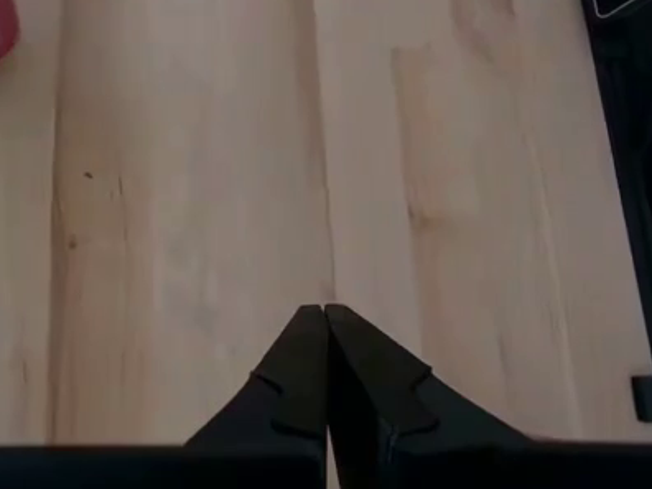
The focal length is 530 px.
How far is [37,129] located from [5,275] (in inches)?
2.85

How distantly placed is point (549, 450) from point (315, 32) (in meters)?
0.304

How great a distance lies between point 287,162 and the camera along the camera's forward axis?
0.285 m

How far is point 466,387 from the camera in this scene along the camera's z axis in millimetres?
295

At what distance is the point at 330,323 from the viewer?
9.6cm

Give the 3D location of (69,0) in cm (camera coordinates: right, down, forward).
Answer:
(-13.3, -12.7, 26.1)

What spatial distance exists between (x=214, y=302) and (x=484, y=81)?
0.713ft

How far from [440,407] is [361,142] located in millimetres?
249

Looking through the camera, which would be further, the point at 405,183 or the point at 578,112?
the point at 578,112

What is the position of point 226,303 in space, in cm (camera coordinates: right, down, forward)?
(-4.9, 2.9, 25.9)

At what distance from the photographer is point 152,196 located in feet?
0.842

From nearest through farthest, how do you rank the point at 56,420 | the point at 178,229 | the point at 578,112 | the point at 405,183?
the point at 56,420
the point at 178,229
the point at 405,183
the point at 578,112

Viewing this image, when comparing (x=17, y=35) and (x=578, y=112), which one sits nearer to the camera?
(x=17, y=35)

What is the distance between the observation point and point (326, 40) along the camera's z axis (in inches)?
12.18

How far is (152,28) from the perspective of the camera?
0.898 feet

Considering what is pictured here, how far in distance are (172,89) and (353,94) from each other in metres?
0.103

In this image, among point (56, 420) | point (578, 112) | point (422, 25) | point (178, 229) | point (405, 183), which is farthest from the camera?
point (578, 112)

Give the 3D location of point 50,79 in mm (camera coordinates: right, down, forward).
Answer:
(-137, -82, 250)

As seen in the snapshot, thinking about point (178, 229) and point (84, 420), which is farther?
point (178, 229)

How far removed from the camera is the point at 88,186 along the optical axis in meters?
0.247

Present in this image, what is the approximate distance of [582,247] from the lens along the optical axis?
34.0cm

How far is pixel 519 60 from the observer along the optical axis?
35.5 centimetres

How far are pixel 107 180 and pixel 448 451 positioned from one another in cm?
23.7
